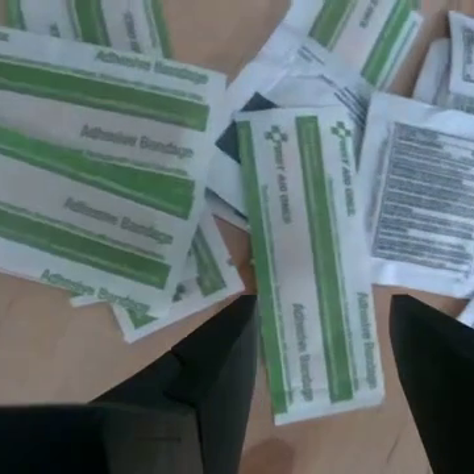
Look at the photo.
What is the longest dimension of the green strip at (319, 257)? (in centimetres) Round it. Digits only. 9
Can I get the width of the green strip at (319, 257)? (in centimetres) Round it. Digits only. 3
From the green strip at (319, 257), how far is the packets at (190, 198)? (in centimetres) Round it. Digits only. 4
